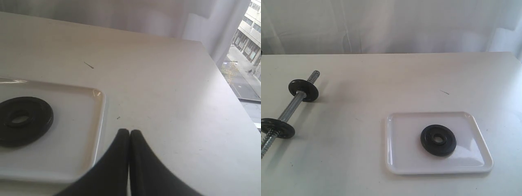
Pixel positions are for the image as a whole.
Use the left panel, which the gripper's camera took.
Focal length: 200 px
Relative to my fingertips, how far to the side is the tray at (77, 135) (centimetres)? 8.1 cm to the left
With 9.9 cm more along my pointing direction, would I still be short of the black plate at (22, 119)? yes
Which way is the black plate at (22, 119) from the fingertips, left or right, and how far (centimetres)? 16.7 cm to the left
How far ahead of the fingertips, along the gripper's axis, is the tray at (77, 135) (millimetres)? 177 mm
